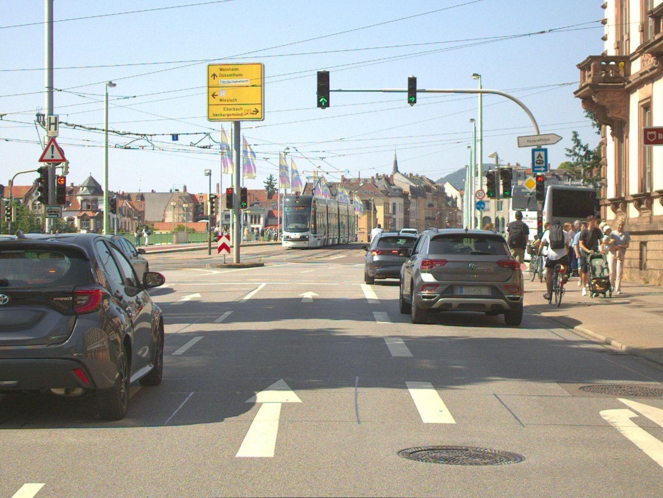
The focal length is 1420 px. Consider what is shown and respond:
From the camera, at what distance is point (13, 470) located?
8.77m

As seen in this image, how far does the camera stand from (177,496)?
26.1 feet

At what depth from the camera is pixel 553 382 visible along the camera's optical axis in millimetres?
14293

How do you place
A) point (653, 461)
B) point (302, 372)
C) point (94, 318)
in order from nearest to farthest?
point (653, 461) → point (94, 318) → point (302, 372)

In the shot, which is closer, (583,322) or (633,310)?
(583,322)

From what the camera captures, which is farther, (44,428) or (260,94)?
(260,94)

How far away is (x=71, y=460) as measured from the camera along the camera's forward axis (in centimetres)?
917

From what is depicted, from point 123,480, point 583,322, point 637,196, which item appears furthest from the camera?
point 637,196

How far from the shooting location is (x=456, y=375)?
14762mm

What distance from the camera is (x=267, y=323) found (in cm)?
2204

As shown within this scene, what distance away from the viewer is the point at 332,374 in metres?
14.6

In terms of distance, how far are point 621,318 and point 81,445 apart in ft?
50.5

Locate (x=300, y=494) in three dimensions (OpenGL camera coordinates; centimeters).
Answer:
(-17, -137, -800)

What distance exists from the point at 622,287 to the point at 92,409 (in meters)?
24.1

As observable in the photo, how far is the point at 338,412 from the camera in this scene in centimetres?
1150

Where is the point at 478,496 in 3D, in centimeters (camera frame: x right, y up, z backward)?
(84, -140, -813)

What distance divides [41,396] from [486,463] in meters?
3.70

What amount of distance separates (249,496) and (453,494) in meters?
1.17

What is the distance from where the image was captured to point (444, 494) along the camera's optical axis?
8.05 metres

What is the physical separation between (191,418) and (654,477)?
3.88 meters

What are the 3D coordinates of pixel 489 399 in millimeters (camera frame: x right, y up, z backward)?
(1416, -1333, -12698)

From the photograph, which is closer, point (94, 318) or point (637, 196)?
point (94, 318)

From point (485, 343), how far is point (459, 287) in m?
3.13
